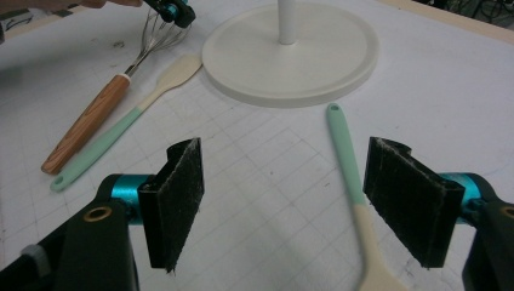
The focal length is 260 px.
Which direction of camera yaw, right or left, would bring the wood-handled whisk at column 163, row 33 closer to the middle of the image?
left
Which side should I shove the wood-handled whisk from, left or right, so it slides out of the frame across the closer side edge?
right
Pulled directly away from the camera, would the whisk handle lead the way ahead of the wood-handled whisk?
no
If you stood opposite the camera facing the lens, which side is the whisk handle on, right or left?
right
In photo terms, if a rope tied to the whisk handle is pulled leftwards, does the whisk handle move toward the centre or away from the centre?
away from the centre
